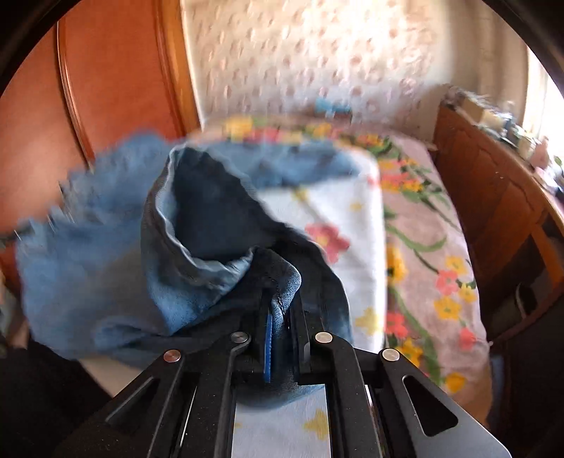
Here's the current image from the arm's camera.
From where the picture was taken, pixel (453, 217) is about 61.0 cm away.
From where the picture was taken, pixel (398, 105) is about 147.1 cm away.
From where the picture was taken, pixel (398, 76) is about 128.2 cm away.
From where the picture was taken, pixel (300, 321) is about 8.8 cm away.
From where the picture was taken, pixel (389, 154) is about 94.7 cm away.
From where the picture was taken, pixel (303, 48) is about 135.2 cm away.
